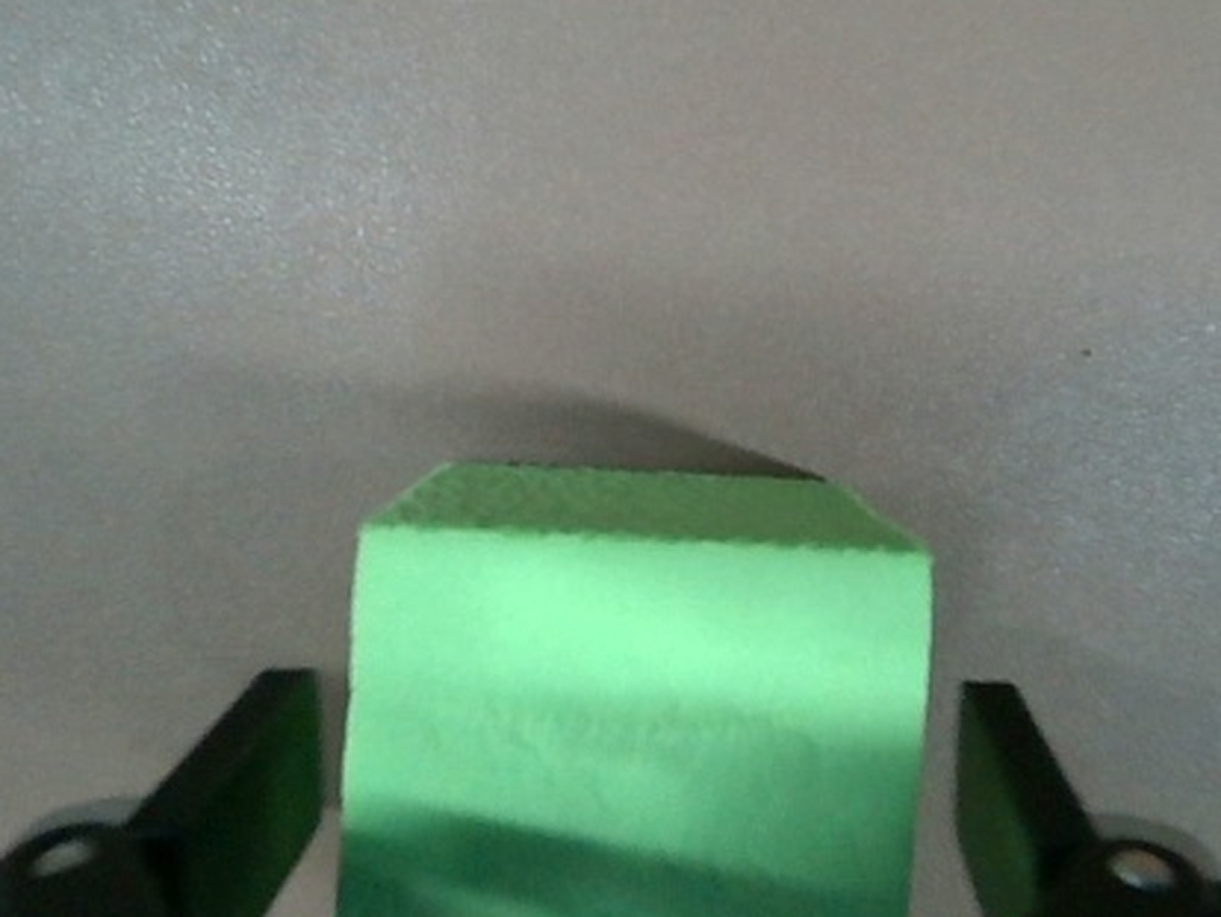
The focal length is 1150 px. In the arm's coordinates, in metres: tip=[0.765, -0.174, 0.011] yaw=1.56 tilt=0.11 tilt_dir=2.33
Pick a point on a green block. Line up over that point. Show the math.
Green block: pixel (635, 773)
Where the gripper would land: (639, 742)
Gap right in the image ≈ 0.000 m
Gap up in the image ≈ 0.016 m, after correcting for the viewing angle (in raw pixels, the point is below the landing spot)
Image right, in the arm's axes = (cos(yaw), sin(yaw)) = (cos(1.56), sin(1.56)) = (0.011, 1.000)
Image up, in the arm's axes = (-sin(yaw), cos(yaw)) = (-1.000, 0.011)
Move = gap right * image right + gap up * image up = 0.000 * (0.011, 1.000) + 0.016 * (-1.000, 0.011) = (-0.016, 0.000) m
New position = tip + move = (0.765, -0.174) + (-0.016, 0.000) = (0.749, -0.174) m
Length of the move = sqrt((-0.016)^2 + 0.000^2) = 0.016 m
Lined up already (within 0.02 m)? 0.016 < 0.02, so yes
